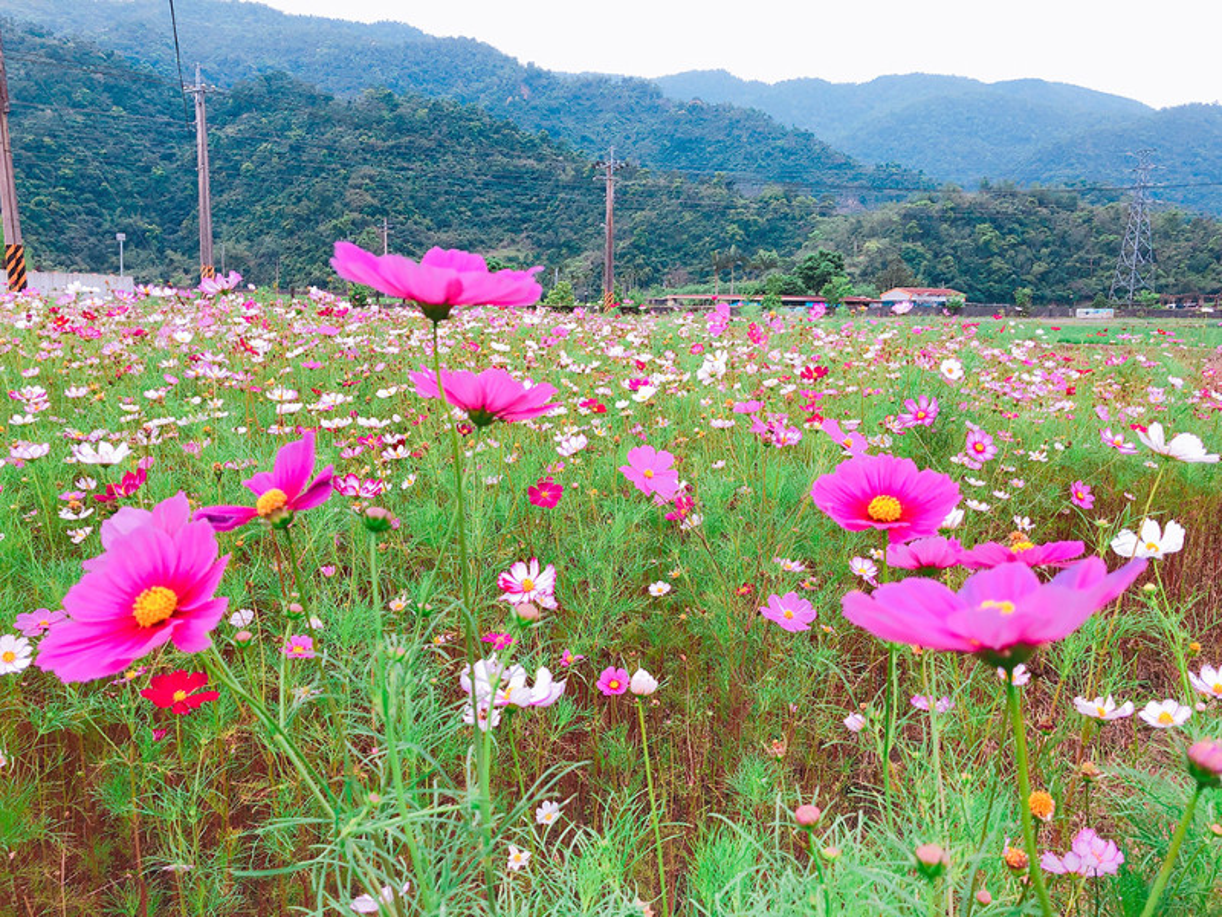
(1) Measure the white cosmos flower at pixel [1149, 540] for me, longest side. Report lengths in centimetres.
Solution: 5.5
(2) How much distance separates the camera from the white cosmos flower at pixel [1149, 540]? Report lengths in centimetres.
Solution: 61.8
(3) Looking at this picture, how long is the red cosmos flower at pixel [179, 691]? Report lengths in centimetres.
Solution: 5.6
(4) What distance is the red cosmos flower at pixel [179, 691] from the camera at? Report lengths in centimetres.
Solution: 58.6
